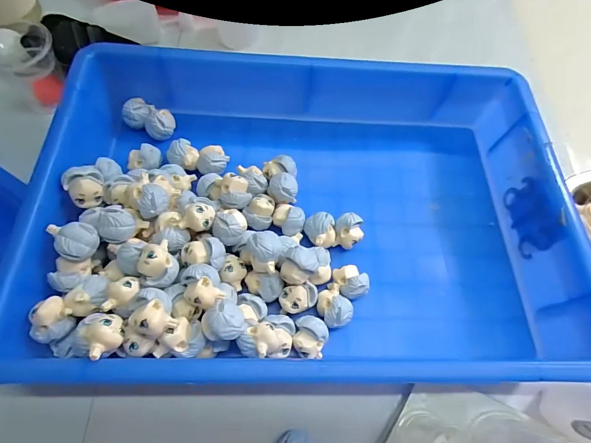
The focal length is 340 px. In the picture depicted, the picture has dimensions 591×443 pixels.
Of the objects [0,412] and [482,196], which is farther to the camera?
[482,196]

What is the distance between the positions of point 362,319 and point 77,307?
19.0 cm

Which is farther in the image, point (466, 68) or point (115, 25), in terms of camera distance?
point (115, 25)

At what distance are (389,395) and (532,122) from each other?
23.6 cm

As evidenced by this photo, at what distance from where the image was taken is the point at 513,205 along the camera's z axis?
0.290 m

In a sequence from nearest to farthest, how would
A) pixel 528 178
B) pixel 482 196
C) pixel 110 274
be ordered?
pixel 110 274, pixel 528 178, pixel 482 196

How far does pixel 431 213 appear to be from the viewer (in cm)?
29.9

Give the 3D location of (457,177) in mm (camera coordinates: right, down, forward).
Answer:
(151, -41, 320)

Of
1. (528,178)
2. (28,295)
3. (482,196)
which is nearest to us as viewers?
(28,295)

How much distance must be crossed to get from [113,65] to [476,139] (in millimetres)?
335

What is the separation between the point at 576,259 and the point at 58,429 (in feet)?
1.153

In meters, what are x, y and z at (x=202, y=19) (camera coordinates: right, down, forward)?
(-0.100, -0.218, 0.370)

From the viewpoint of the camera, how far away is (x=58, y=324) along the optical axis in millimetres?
202

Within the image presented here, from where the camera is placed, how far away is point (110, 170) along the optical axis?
0.258 metres

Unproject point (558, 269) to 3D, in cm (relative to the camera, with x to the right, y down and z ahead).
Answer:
(18.6, 3.4, 24.4)

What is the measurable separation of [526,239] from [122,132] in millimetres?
354

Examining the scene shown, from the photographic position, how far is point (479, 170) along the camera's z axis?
0.324m

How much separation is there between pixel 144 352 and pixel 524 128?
320mm

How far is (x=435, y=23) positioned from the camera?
0.407m

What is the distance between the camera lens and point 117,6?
1.180 feet

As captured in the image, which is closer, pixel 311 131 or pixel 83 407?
pixel 83 407

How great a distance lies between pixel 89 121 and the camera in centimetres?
27.2

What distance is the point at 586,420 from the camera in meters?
0.213
